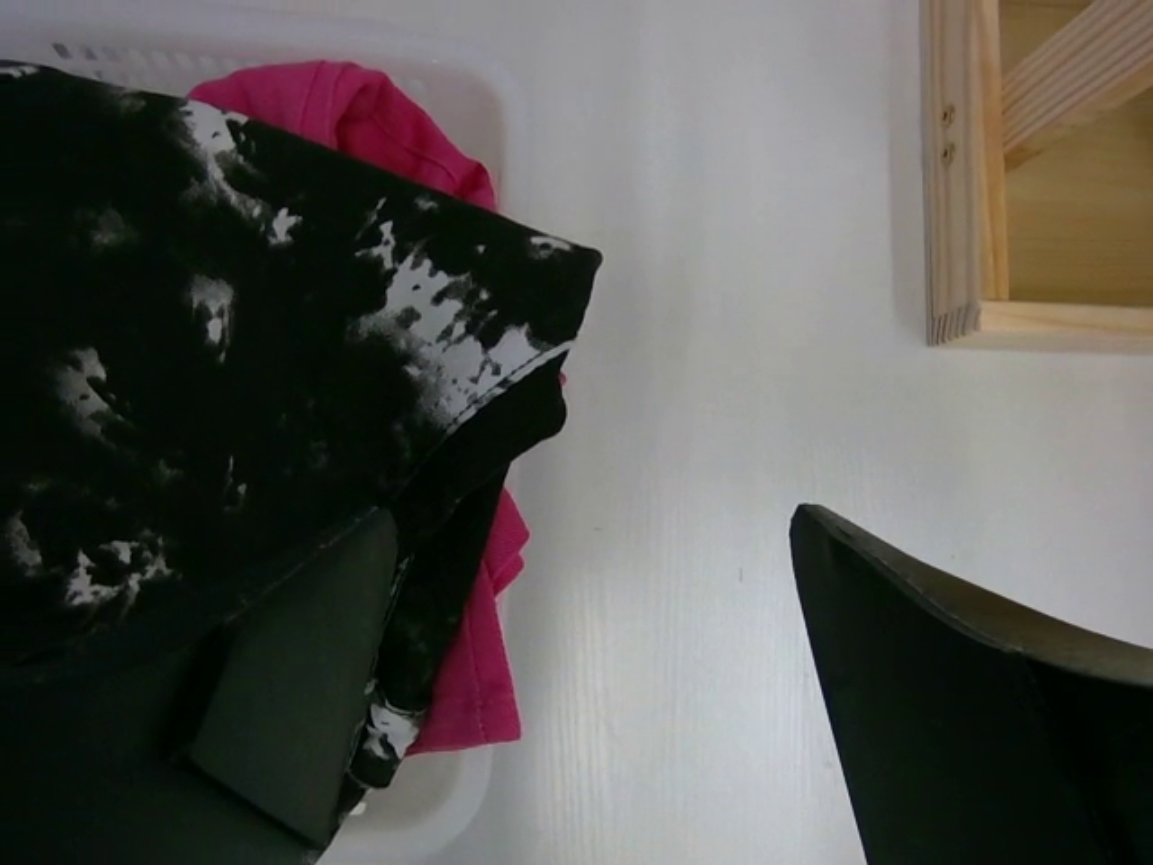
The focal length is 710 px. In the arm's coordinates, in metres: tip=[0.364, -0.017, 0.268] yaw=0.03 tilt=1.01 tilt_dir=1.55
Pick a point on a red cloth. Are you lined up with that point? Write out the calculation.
Red cloth: pixel (343, 107)
Where the gripper would land if lowered vertically: (559, 530)
Offset right in the image ≈ -0.092 m
Offset up in the image ≈ 0.169 m
Image right, in the arm's axes = (cos(yaw), sin(yaw)) = (cos(0.03), sin(0.03)) = (1.000, 0.030)
Image up, in the arm's axes = (-sin(yaw), cos(yaw)) = (-0.030, 1.000)
Move = offset right × image right + offset up × image up = -0.092 × (1.000, 0.030) + 0.169 × (-0.030, 1.000) = (-0.097, 0.166) m
Target = tip + move = (0.364, -0.017) + (-0.097, 0.166) = (0.267, 0.149) m
Length of the move = √((-0.097)² + 0.166²) = 0.192 m
Lined up (within 0.02 m)? 0.192 ≥ 0.02, so no
